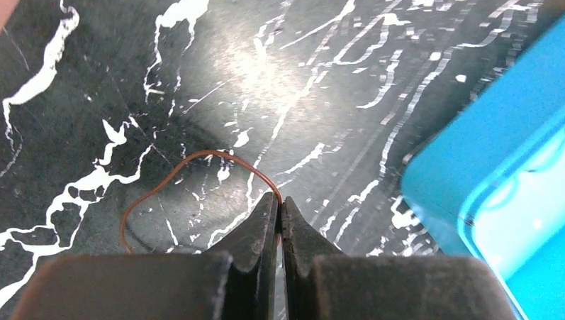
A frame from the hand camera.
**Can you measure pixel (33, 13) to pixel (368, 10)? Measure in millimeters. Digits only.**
156

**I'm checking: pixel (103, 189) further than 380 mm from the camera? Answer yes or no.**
No

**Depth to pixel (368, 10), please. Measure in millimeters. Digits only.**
166

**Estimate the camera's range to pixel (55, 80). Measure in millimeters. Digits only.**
134

